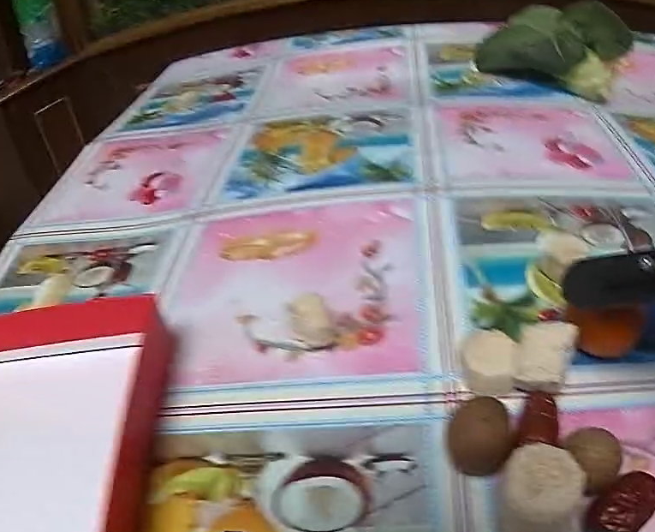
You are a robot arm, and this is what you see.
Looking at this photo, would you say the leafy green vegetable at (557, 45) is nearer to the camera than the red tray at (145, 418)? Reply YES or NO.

NO

